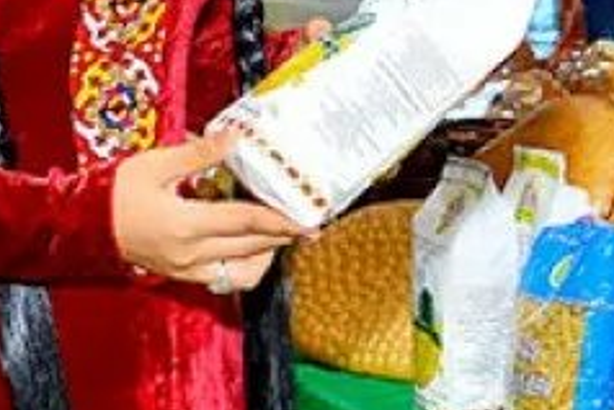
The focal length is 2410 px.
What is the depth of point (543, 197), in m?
1.695
